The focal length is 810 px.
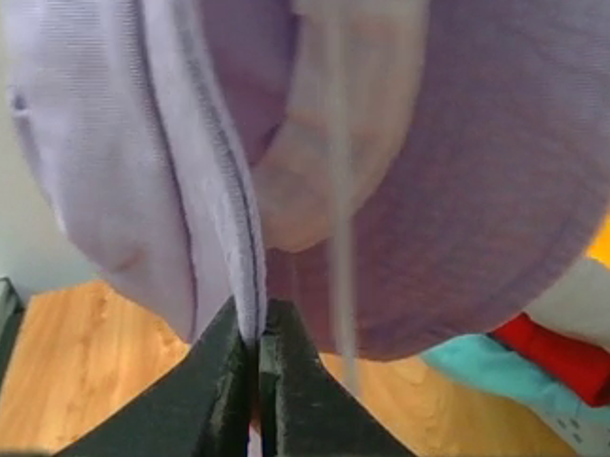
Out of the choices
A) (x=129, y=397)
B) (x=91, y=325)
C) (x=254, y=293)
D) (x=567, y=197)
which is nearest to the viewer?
(x=254, y=293)

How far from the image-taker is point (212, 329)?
0.404 feet

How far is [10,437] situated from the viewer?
0.703 metres

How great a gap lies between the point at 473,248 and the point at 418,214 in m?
0.014

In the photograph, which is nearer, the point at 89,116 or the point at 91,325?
the point at 89,116

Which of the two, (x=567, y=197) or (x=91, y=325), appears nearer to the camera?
(x=567, y=197)

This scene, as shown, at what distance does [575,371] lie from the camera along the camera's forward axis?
44.4 centimetres

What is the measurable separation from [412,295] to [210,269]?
56 mm

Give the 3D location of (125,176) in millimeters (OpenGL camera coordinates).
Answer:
(-32, 9, -144)

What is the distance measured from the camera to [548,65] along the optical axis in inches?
5.96

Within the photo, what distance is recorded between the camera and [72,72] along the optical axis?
0.448ft

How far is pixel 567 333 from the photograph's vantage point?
0.437 m

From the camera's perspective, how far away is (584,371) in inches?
17.36

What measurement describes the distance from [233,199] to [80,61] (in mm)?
35

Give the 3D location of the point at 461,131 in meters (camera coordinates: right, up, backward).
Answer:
(0.032, 0.020, -0.164)

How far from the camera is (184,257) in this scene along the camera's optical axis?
5.89 inches

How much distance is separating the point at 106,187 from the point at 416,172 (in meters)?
0.064

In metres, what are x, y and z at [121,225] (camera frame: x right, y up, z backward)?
(-0.034, 0.001, -0.150)

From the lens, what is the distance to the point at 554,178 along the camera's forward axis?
0.531 ft

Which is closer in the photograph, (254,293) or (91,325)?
(254,293)

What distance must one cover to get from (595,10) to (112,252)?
9.9cm

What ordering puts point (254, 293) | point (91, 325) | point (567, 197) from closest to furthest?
point (254, 293), point (567, 197), point (91, 325)
